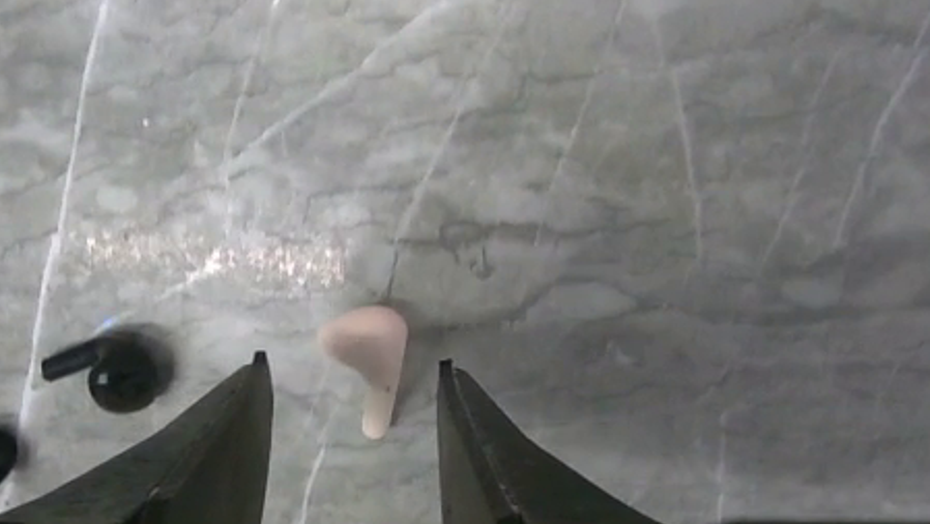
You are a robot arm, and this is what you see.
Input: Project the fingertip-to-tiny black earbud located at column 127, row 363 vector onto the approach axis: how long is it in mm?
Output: 22 mm
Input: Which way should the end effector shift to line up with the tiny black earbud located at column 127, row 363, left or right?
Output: Left
